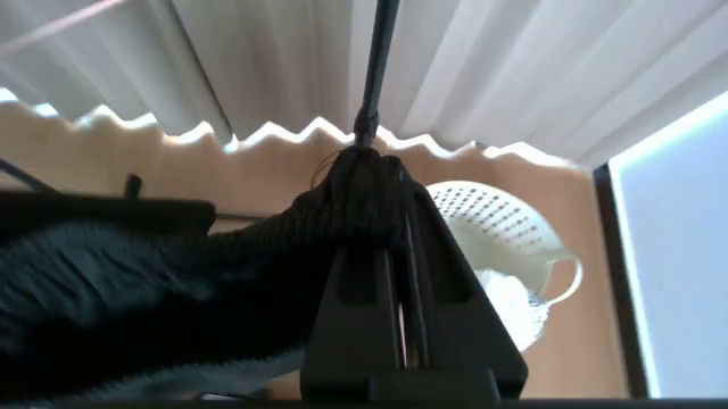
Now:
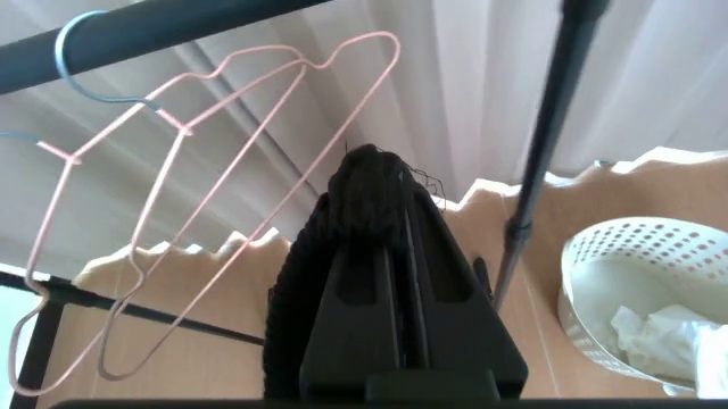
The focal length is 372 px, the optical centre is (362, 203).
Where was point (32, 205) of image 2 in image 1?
out of view
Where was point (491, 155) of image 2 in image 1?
[387, 100]
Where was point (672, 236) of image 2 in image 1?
[502, 209]
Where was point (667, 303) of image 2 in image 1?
[485, 265]
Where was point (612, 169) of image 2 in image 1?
[483, 152]
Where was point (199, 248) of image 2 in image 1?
[53, 111]
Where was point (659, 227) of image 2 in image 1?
[495, 198]
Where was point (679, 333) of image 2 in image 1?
[480, 280]
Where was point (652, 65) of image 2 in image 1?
[530, 57]
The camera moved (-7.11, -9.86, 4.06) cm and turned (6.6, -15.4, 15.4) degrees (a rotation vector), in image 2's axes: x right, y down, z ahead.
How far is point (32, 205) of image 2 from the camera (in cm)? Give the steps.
Same point in image 1: out of view, so can't triangulate
Estimated depth ≈ 113.0 cm
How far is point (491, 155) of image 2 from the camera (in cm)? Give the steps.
Same point in image 1: (387, 100)
Lens distortion: small
Without the rotation = (387, 100) rotated by (-6.6, 15.4, -15.4) degrees = (465, 124)
Parallax in y = 124 − 155 = -31 px
Pixels from centre = 124 − 203 = -79 px
Depth = (focal length × move down − pixels from centre × move ahead) / parallax = (372 × (-9.86) − (-79) × 4.06) / (-31) = (-3667.92 − (-320.74)) / (-31) = -3347.18 / (-31) = 108.0 cm
